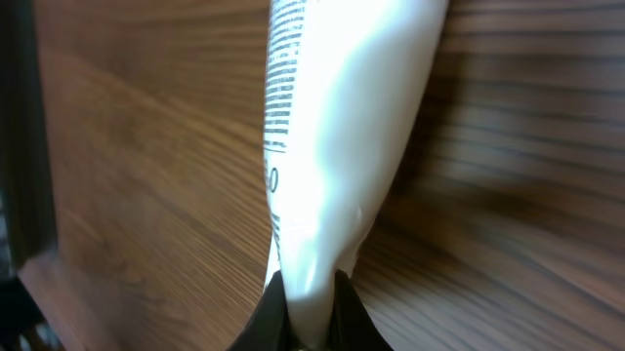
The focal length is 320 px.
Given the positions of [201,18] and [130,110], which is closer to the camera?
[201,18]

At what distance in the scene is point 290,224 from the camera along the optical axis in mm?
79

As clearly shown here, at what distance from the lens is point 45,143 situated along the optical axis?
355mm

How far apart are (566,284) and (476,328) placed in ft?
0.116

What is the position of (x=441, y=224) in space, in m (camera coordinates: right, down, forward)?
(0.050, 0.019, 0.120)

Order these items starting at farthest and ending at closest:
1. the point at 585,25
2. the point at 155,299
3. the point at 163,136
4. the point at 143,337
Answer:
the point at 143,337 → the point at 155,299 → the point at 163,136 → the point at 585,25

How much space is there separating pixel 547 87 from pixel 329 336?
0.096 meters

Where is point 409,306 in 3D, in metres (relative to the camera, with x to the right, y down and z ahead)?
(0.042, 0.056, 0.134)

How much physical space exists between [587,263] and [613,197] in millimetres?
22

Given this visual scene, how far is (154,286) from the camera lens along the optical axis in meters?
0.262

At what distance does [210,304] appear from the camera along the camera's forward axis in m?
0.219

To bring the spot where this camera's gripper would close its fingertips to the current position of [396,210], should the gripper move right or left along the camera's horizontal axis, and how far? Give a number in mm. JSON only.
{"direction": "right", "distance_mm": 36}

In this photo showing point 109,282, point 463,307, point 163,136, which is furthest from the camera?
point 109,282

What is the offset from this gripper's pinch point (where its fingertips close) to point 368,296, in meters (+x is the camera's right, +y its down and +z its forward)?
(0.027, 0.021, 0.049)

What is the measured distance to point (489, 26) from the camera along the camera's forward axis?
0.101 m

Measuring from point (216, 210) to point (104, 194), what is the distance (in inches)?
6.25

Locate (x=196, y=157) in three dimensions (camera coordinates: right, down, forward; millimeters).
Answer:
(-71, -10, 199)

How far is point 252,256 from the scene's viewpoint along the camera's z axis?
7.29 inches

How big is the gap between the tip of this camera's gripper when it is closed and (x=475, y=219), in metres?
0.065

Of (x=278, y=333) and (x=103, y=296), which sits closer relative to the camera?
(x=278, y=333)

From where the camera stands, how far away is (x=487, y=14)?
0.330 ft

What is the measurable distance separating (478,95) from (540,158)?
28mm

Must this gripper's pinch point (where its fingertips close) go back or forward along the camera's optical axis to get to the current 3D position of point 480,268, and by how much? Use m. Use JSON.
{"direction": "forward", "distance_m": 0.020}

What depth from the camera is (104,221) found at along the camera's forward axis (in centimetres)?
29.8

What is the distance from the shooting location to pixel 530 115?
0.099 m

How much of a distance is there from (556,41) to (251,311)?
194mm
